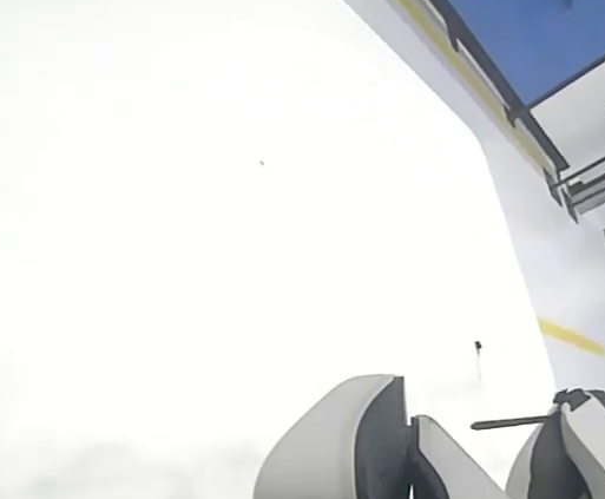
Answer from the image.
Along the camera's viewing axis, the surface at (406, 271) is 438 mm out.
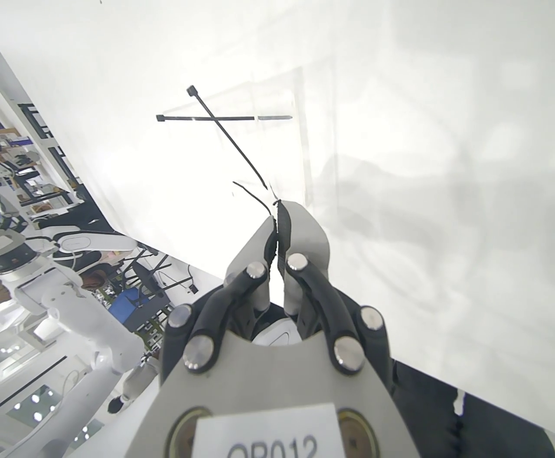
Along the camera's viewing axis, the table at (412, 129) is 105 mm out.
